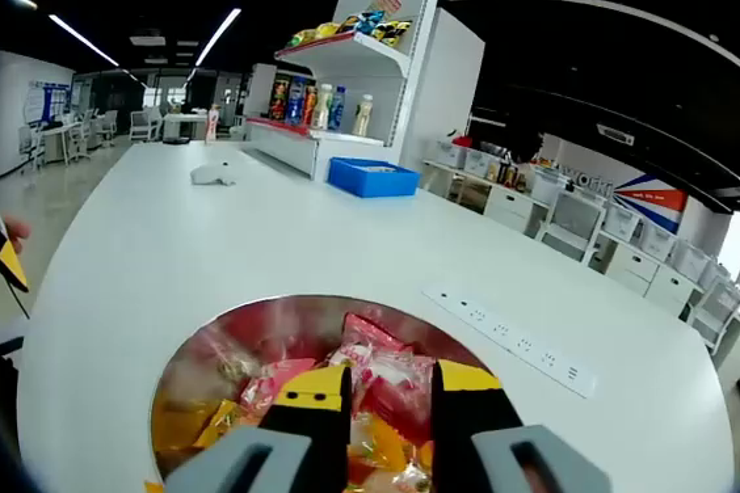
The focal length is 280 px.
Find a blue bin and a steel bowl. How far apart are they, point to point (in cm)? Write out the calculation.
Blue bin: pixel (373, 176), depth ~ 81.7 cm
Steel bowl: pixel (202, 363), depth ~ 12.8 cm
Gap across the image ~ 25.9 cm
Depth gap = 81.7 - 12.8 = 68.9 cm
Distance = sqrt(gap across the image**2 + depth gap**2) = sqrt(25.9**2 + 68.9**2) = 73.6 cm
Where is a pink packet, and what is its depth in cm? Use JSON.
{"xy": [396, 369], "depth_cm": 17.1}
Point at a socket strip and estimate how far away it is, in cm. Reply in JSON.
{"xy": [511, 338], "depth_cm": 33.3}
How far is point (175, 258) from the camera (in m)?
0.320
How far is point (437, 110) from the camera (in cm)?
282.2
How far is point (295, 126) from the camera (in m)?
0.888
